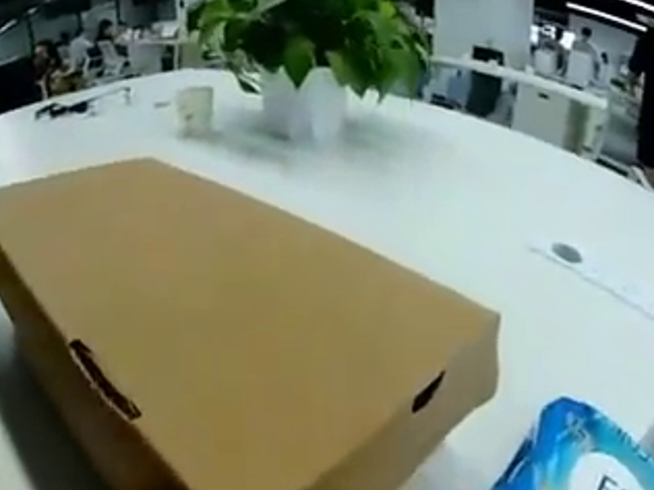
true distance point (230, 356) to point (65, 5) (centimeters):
672.7
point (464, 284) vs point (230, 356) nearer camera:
point (230, 356)
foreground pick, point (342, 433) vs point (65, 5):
point (342, 433)
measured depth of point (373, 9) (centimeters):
61.2
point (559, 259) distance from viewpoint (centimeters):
44.0
